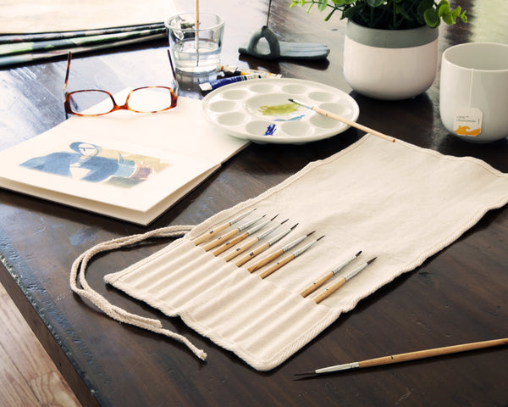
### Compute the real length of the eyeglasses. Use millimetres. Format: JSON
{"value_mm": 144}

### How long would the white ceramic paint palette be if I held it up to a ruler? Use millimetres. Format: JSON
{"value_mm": 189}

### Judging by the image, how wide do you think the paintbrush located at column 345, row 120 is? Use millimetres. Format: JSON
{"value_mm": 5}

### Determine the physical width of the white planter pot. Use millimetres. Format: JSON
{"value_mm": 115}

